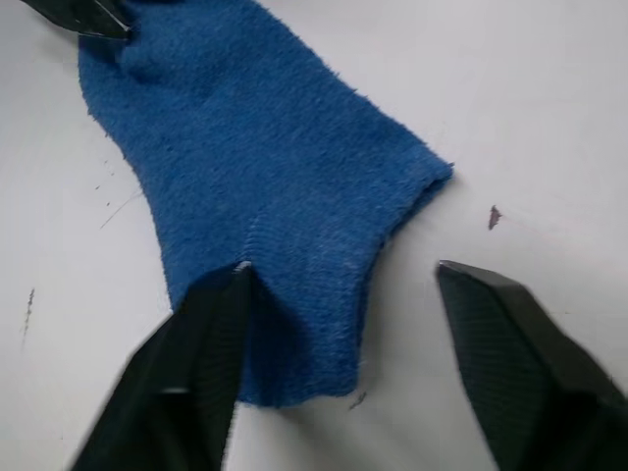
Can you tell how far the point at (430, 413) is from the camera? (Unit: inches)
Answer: 3.6in
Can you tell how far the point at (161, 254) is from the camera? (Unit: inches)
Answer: 4.6in
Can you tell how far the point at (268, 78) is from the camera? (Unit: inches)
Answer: 5.1in
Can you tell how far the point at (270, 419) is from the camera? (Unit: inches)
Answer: 3.8in
